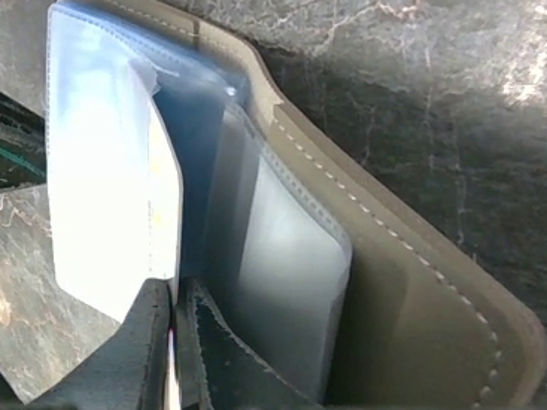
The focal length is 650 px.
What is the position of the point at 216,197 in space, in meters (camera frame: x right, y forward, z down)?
(-0.013, 0.141, -0.002)

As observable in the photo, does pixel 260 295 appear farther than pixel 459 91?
Yes

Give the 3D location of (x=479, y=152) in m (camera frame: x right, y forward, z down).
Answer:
(0.032, 0.106, -0.008)

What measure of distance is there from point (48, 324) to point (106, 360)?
19.4 cm

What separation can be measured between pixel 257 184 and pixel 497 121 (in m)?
0.05

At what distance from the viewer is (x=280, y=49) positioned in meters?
0.13

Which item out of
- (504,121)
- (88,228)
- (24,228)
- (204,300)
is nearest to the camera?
(504,121)

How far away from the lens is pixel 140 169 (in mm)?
156

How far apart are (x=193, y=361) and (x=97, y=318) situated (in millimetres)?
147

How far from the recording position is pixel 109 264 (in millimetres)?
178

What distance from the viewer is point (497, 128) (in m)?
0.10

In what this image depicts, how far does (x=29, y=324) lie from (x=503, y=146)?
0.24 metres

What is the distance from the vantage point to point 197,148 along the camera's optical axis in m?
0.14

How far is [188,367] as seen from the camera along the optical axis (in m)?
0.09

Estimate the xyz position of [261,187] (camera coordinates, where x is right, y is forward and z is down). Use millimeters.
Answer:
(-3, 131, -4)

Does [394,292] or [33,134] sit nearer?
[394,292]

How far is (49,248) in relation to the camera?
0.24 meters

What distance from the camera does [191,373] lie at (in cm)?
8.8

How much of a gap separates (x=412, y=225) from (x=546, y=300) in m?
0.02

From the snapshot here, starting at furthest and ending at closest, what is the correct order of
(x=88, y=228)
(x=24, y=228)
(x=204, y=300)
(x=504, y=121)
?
(x=24, y=228), (x=88, y=228), (x=204, y=300), (x=504, y=121)

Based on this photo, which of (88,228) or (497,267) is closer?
(497,267)

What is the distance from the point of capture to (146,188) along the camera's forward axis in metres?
0.16

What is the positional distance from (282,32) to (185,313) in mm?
57
